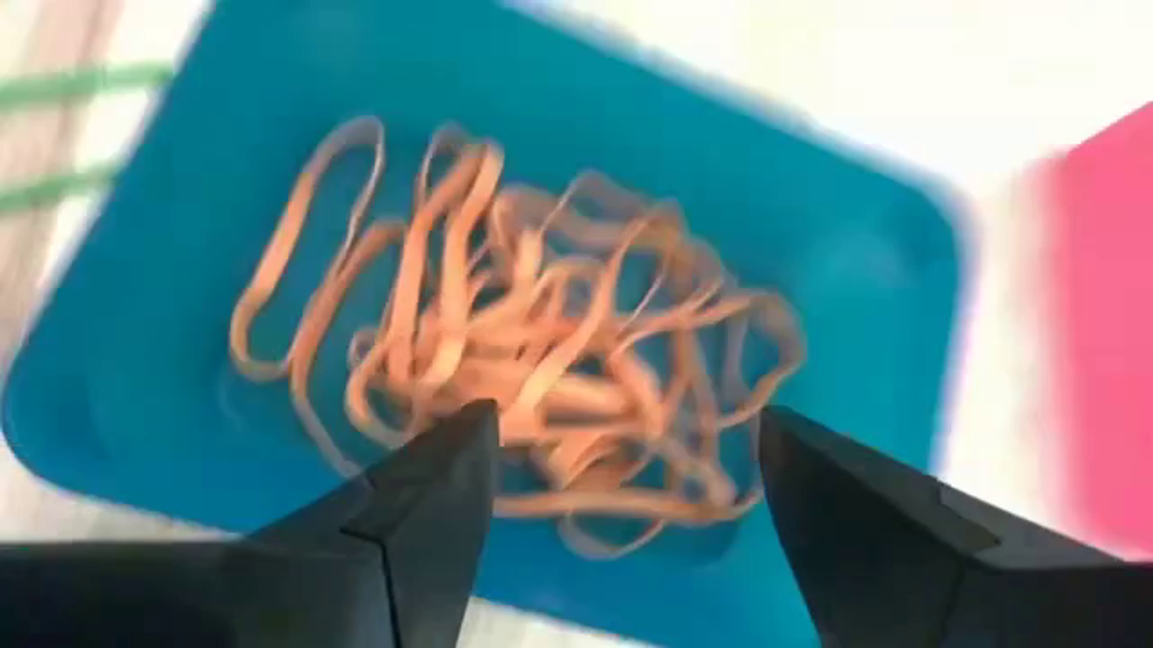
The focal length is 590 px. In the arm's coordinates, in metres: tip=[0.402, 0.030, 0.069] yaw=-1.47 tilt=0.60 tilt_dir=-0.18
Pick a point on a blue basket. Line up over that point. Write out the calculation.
Blue basket: pixel (157, 404)
Where the gripper would land: (580, 436)
Offset right in the image ≈ -0.111 m
Offset up in the image ≈ 0.008 m
Image right, in the arm's axes = (cos(yaw), sin(yaw)) = (cos(-1.47), sin(-1.47)) = (0.101, -0.995)
Image up, in the arm's axes = (-sin(yaw), cos(yaw)) = (0.995, 0.101)
Move = offset right × image right + offset up × image up = -0.111 × (0.101, -0.995) + 0.008 × (0.995, 0.101) = (-0.003, 0.111) m
Target = tip + move = (0.402, 0.030) + (-0.003, 0.111) = (0.399, 0.141) m
Length of the move = √((-0.003)² + 0.111²) = 0.111 m
Already lined up (within 0.02 m)? 0.111 ≥ 0.02, so no
